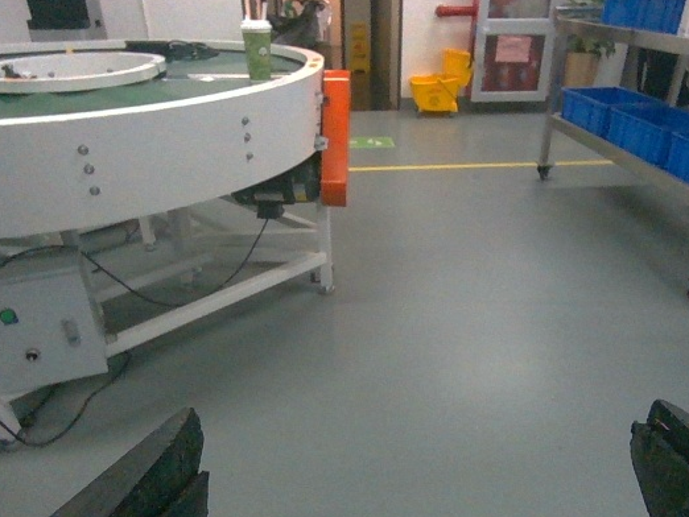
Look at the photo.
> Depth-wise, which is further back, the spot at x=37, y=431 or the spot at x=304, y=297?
spot at x=304, y=297
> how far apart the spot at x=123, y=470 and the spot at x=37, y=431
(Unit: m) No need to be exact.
1.7
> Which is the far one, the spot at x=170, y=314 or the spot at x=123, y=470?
spot at x=170, y=314
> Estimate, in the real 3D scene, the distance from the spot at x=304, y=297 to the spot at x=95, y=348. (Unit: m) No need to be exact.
0.8
